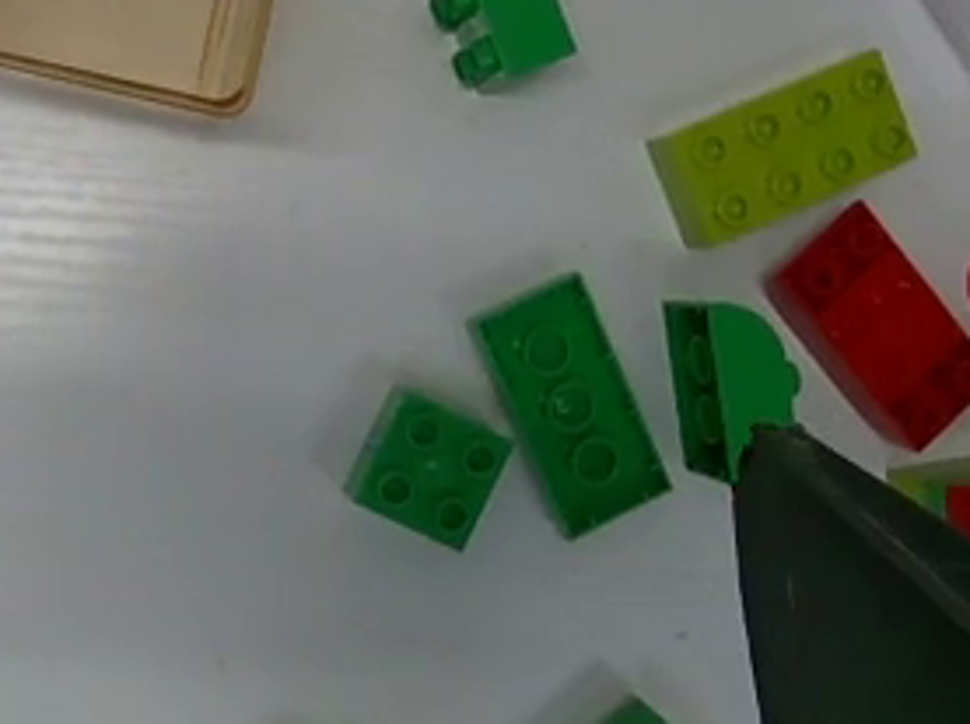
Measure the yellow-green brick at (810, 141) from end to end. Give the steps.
True size ~ 6.6 cm
Edges: (671, 200), (897, 105)
Size in the image = sqrt((897 - 671)**2 + (200 - 105)**2) = 245 px
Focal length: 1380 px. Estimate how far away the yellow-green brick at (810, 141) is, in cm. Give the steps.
Distance = focal length * true size / size in the image = 1380 * 6.6 / 245 = 37.2 cm
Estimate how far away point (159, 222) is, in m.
0.35
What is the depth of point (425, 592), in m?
0.36
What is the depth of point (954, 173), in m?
0.39
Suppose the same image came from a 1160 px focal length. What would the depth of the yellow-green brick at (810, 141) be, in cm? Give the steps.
Distance = focal length * true size / size in the image = 1160 * 6.6 / 245 = 31.2 cm
